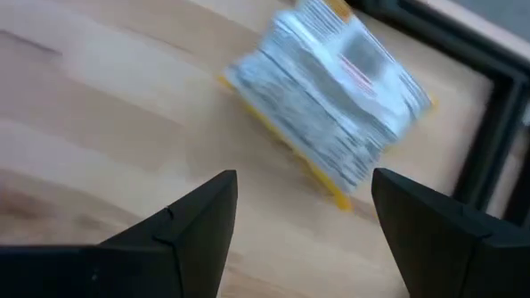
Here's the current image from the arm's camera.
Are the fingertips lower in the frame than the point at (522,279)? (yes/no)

no

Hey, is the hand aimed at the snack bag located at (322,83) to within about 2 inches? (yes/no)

yes

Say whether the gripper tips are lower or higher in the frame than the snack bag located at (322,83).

lower

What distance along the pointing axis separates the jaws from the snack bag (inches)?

3.5 inches

